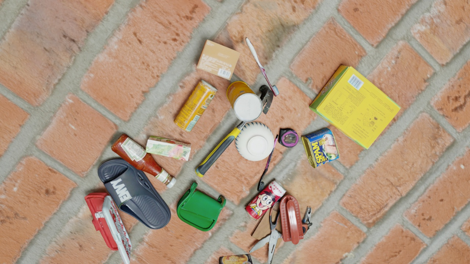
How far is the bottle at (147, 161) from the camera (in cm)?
96.5
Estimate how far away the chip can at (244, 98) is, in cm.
87.2
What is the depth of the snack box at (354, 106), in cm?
98.7
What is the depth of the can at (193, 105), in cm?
94.1
